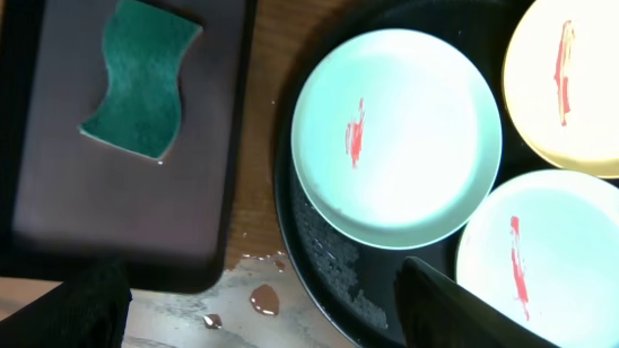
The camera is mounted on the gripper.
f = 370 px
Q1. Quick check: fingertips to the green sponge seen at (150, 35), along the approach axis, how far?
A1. About 9 in, forward only.

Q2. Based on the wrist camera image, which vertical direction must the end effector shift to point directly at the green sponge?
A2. Up.

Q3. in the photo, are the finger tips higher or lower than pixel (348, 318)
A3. In the photo, the finger tips appear higher than pixel (348, 318).

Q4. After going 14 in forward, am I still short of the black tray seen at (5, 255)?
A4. No

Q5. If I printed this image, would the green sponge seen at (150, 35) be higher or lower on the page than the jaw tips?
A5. In the image, the green sponge seen at (150, 35) appears higher than the jaw tips.

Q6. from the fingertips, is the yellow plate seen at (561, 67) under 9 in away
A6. No

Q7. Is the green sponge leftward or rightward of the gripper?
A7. It's left for the green sponge.

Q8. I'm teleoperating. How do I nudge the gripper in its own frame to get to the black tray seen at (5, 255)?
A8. Shift 8 in to the left, 5 in down and 6 in forward.

